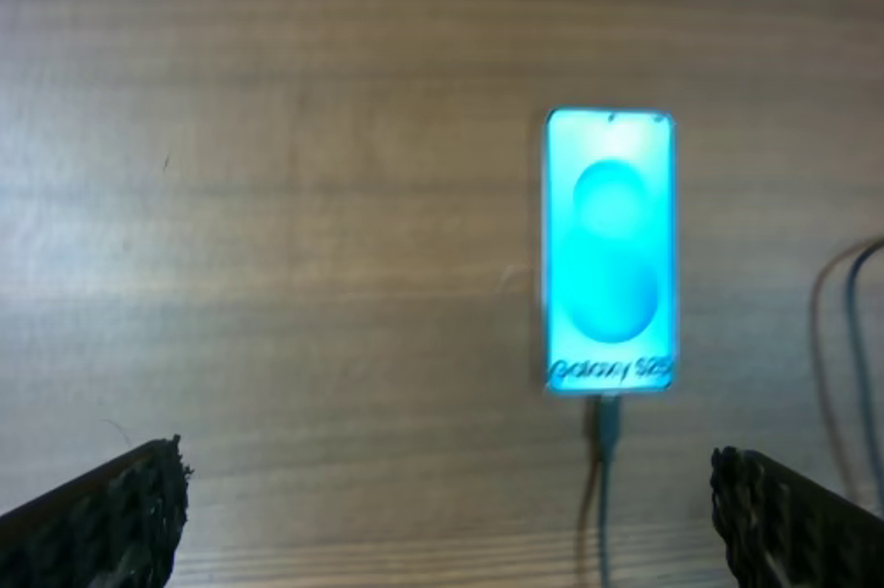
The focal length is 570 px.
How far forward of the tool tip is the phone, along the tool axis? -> 189 millimeters
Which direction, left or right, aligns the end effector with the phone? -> right
